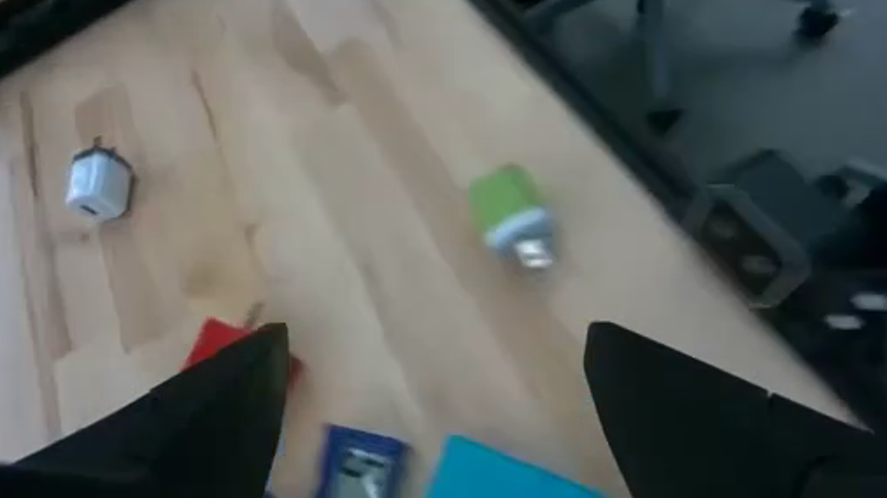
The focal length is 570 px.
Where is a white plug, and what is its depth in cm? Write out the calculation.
Location: (97, 183)
Endpoints: (94, 219), (105, 148)
Apparent size = √((105 − 94)² + (219 − 148)²) = 72 px
Physical size ≈ 4.4 cm
Distance from the camera = focal length × physical size / apparent size = 570 × 4.4 / 72 = 34.8 cm
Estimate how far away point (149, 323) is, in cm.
31.3
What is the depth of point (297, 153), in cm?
33.9
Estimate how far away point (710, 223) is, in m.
0.23
